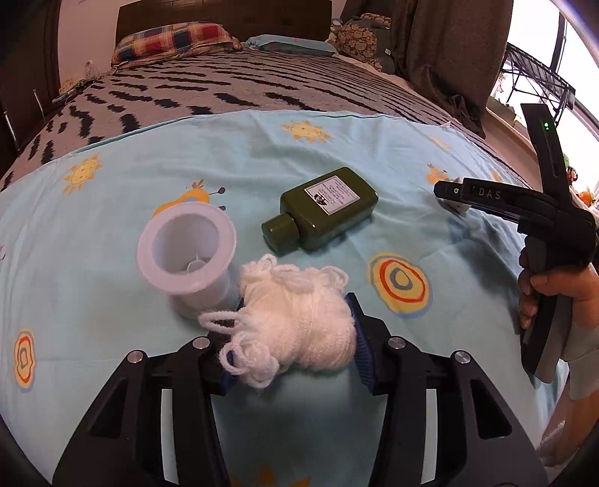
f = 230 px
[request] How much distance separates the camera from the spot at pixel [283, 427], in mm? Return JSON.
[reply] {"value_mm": 83}
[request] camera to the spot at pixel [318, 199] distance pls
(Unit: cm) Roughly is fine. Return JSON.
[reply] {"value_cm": 15}
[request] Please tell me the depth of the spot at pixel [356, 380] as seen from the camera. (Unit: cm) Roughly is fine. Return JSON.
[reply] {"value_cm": 10}
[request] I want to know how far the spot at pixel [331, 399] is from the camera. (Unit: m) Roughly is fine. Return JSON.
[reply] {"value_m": 0.10}
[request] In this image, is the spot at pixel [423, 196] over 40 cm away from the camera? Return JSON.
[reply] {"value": false}
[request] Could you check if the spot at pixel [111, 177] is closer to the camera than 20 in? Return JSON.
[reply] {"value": true}
